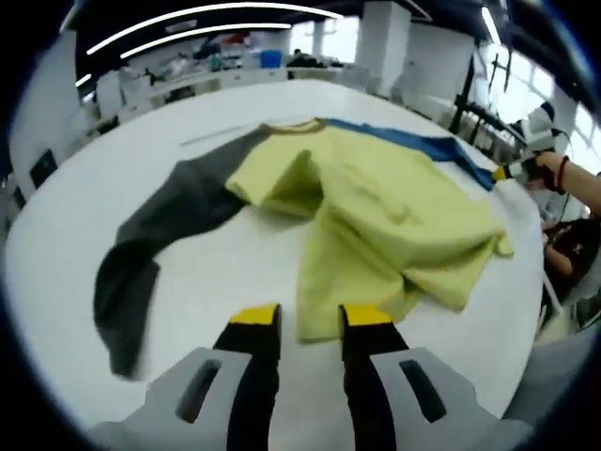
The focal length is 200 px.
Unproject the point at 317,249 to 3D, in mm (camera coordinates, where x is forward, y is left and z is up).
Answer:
(143, -7, -21)

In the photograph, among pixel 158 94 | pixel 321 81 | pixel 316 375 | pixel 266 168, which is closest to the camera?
pixel 316 375

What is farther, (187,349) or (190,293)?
(190,293)

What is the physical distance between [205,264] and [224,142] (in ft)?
0.747

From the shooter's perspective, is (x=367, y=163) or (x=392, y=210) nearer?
(x=392, y=210)

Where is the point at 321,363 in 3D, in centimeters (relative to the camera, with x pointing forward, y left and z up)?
(10.0, -0.9, -8.7)

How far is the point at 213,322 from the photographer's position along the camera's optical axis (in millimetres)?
112

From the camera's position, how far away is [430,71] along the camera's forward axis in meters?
2.809

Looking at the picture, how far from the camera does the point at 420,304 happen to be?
0.126 meters

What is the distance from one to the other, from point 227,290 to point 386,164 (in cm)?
25.0

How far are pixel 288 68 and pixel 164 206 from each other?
248.8 cm

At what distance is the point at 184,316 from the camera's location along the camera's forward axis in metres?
0.111

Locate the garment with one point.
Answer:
(376, 216)

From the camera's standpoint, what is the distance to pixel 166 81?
3.126 meters

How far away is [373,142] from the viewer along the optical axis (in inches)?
12.34

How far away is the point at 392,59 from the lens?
277.5 cm

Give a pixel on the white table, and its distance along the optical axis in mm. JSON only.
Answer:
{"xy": [235, 282], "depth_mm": 136}

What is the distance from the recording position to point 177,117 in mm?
428

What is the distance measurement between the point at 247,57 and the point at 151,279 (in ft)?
9.758
